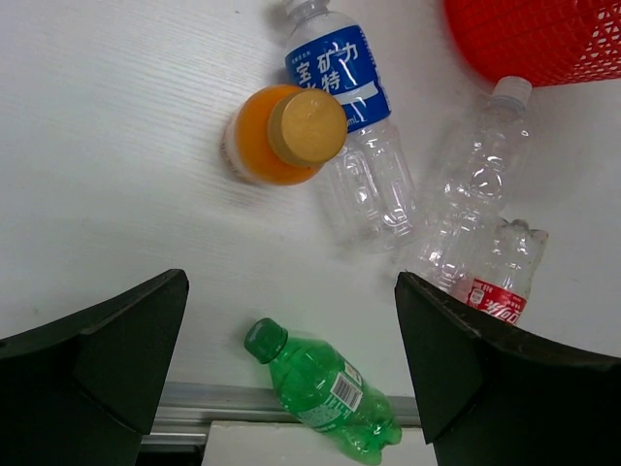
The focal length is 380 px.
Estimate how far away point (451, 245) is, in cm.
37.7
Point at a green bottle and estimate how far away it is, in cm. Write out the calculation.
Position in the image: (320, 387)
Opposite edges: (296, 416), (347, 361)
Size in pixels = √((347 − 296)² + (416 − 361)²) = 75 px
Physical size ≈ 5.8 cm
Depth = focal length × physical size ÷ size in pixels = 380 × 5.8 ÷ 75 = 29.4 cm
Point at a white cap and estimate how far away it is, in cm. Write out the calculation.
Position in the image: (516, 87)
Opposite edges: (497, 84), (529, 94)
Size in pixels = √((529 − 497)² + (94 − 84)²) = 34 px
Physical size ≈ 2.9 cm
Depth = focal length × physical size ÷ size in pixels = 380 × 2.9 ÷ 34 = 32.4 cm
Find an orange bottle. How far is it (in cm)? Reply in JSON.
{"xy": [287, 130], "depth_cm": 19.1}
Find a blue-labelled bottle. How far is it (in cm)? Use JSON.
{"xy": [328, 58], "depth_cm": 25.7}
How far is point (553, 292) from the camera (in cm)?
43.5
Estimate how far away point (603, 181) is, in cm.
43.7
